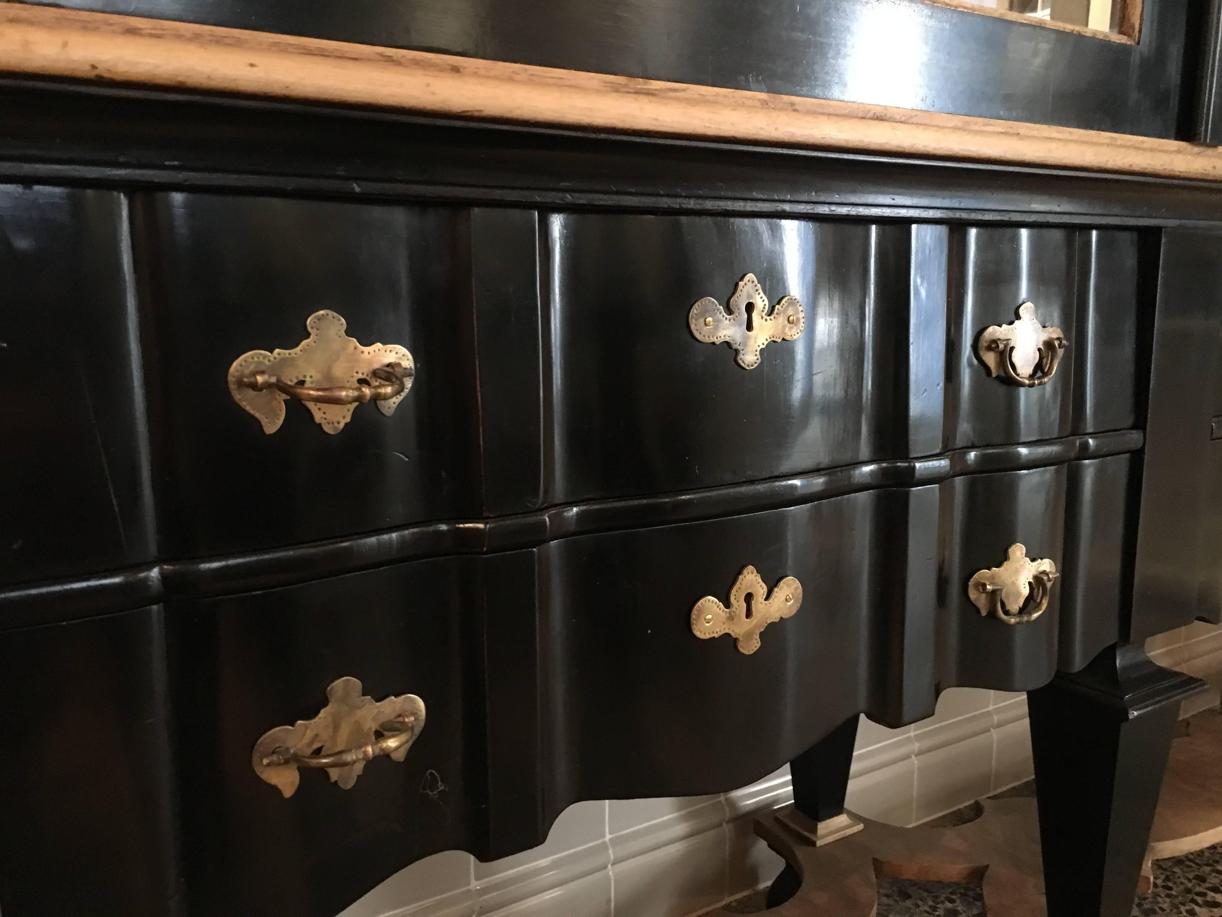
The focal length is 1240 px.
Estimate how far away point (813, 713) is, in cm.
85.4
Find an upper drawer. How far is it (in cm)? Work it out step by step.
Location: (831, 346)
Endpoints: (552, 361), (1134, 322)
Apparent size = √((1134 - 552)² + (361 - 322)²) = 583 px
Real size ≈ 37.8 cm
Distance from the camera = focal length × real size / apparent size = 1240 × 37.8 / 583 = 80.4 cm
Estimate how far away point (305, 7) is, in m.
0.644
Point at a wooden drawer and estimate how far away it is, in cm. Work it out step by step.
Location: (816, 652)
Endpoints: (548, 696), (1115, 539)
Apparent size = √((1115 - 548)² + (696 - 539)²) = 588 px
Real size ≈ 39.5 cm
Distance from the camera = focal length × real size / apparent size = 1240 × 39.5 / 588 = 83.3 cm
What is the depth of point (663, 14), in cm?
73.0
